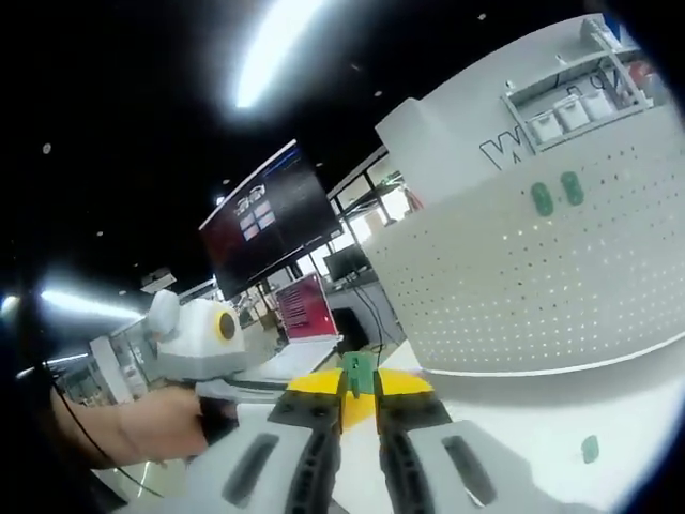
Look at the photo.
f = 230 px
1. I need to know: is the spot at (353, 319) over 6 meters from the camera? (yes/no)
no
2. I need to know: is the spot at (261, 117) over 1.1 meters from the camera? (yes/no)
yes
3. I need to know: is the spot at (493, 124) over 1 meter from the camera? (yes/no)
yes
4. I need to know: is the spot at (383, 217) over 9 meters from the camera? (yes/no)
no
5. I need to know: is the spot at (267, 196) over 1 meter from the camera? (yes/no)
no
